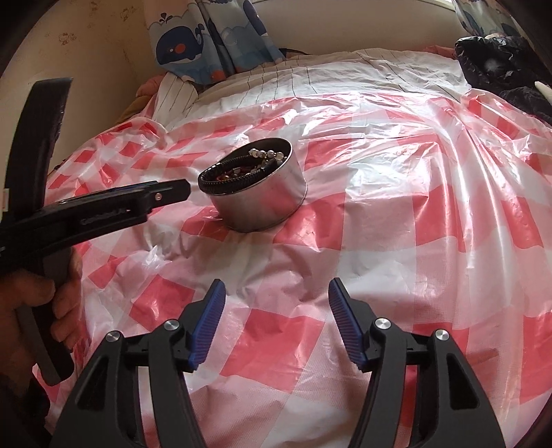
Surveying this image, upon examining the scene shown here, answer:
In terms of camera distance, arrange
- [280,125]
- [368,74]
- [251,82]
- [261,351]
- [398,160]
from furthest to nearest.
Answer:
[251,82] > [368,74] > [280,125] > [398,160] > [261,351]

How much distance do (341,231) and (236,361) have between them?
0.123 meters

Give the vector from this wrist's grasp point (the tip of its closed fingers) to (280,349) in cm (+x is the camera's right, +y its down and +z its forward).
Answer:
(0.1, 4.0, -0.7)

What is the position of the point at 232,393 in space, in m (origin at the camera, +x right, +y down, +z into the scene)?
(-0.027, 0.099, 0.100)

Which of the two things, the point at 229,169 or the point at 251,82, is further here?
the point at 251,82

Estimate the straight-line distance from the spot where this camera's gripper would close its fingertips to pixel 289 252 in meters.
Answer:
0.045

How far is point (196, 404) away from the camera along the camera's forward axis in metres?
0.097

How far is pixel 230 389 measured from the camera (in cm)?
10.3

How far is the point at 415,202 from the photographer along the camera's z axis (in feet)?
0.483

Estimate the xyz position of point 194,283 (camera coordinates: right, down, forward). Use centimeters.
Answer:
(-7.3, 4.6, 17.6)

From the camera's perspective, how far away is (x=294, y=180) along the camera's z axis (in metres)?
0.193

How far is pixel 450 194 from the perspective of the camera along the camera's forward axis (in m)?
0.132

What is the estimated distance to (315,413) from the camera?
8.4 cm

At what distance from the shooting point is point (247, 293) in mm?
157

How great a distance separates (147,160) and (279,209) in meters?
0.300

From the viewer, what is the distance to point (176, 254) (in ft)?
0.667

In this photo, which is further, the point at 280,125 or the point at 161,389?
the point at 280,125

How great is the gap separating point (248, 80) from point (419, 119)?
64.7cm

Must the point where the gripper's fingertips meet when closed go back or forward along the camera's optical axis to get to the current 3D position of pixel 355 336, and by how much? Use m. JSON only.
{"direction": "back", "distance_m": 0.054}

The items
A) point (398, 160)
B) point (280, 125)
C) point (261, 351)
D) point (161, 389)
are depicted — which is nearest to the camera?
point (161, 389)

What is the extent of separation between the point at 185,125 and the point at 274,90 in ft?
0.956

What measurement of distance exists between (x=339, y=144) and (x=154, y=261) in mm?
252

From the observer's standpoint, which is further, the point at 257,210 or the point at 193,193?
the point at 193,193

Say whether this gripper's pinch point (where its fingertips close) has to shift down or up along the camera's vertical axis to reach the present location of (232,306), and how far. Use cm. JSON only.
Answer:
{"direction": "down", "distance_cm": 2.0}

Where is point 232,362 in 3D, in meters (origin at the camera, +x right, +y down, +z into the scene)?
(-0.030, 0.087, 0.121)

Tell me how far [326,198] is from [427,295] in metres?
0.121

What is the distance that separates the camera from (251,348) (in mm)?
128
